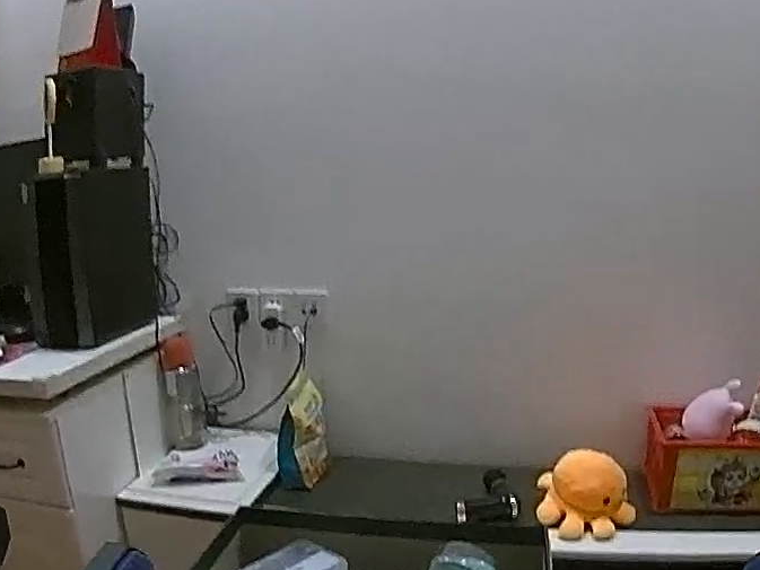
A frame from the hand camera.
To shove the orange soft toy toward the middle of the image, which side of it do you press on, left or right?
Right.
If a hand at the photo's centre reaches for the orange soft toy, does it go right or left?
Right.
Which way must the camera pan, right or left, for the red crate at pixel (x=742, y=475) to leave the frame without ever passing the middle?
Left.
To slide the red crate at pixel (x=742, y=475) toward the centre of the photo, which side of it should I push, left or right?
Right.
